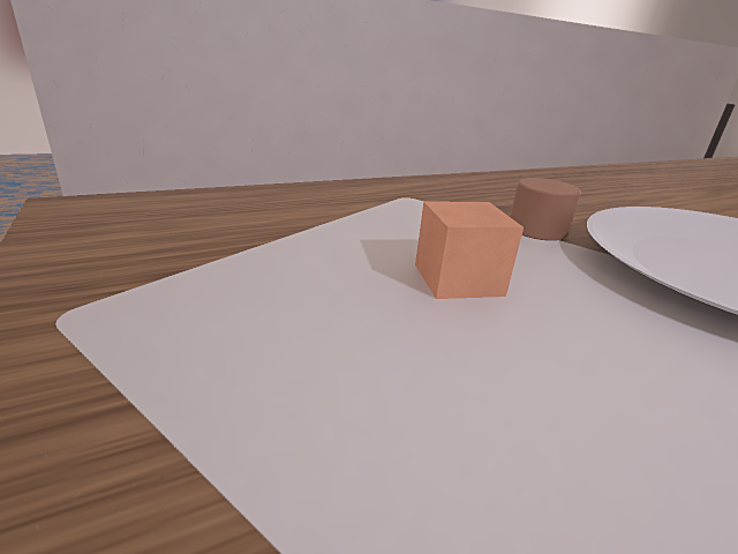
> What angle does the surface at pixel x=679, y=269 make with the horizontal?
0°
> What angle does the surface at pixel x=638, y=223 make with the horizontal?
22°
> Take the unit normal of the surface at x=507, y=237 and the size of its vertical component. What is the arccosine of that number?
90°
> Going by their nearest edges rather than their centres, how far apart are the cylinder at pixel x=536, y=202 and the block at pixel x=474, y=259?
3.5 inches
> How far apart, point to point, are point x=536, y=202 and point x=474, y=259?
5.6 inches
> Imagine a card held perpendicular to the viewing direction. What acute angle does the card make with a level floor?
62°
